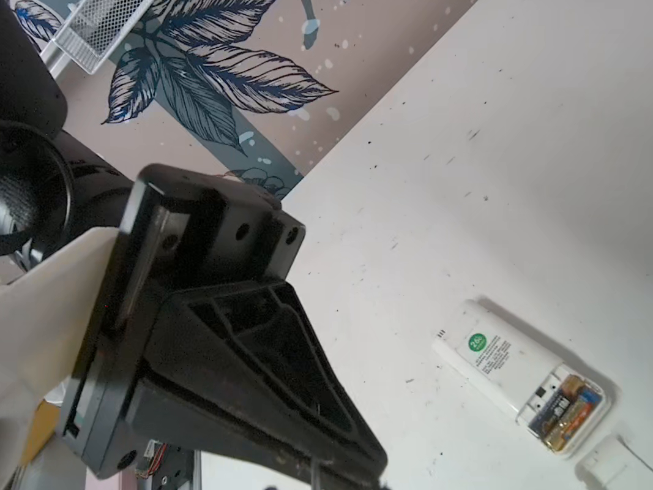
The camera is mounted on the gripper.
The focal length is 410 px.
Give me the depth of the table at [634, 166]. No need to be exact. About 0.34 m
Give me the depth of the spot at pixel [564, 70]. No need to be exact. About 0.45 m
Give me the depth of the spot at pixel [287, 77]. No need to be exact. About 0.70 m
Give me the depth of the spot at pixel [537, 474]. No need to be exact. About 0.27 m
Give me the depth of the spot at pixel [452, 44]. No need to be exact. About 0.63 m
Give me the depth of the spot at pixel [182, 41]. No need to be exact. About 0.64 m
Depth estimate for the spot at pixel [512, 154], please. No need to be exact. About 0.44 m
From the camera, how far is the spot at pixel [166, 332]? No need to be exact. About 0.12 m
